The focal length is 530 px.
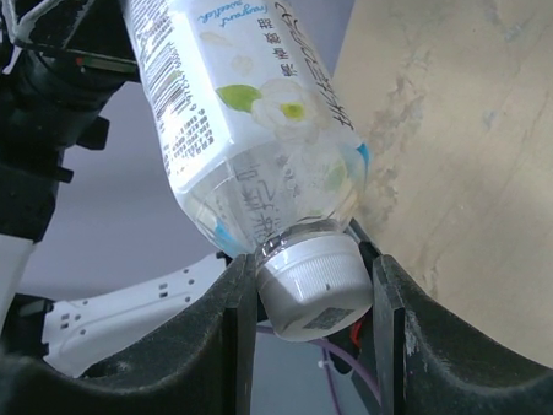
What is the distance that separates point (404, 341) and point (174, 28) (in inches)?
4.63

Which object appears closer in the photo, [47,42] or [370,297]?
[370,297]

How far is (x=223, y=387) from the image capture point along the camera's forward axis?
3.59 inches

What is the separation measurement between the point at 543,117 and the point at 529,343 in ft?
0.53

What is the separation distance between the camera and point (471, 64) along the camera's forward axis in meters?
0.45

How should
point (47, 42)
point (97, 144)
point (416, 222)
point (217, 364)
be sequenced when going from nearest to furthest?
point (217, 364), point (47, 42), point (97, 144), point (416, 222)

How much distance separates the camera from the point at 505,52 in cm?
40.9

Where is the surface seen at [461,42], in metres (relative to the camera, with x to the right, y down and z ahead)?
(0.168, -0.150, 0.467)

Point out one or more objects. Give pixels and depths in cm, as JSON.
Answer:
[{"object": "white cap", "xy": [315, 281], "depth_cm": 12.8}]

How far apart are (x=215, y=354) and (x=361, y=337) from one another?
0.49 m

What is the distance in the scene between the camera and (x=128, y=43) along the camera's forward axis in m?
0.27

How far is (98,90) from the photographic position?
0.32 meters

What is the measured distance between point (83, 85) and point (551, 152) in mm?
308

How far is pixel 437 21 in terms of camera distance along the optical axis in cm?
50.5

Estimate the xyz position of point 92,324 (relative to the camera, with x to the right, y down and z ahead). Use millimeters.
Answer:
(-173, 111, 517)

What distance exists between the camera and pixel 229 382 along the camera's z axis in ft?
0.32

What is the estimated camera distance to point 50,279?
83.0 centimetres

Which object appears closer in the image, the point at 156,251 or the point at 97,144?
the point at 97,144
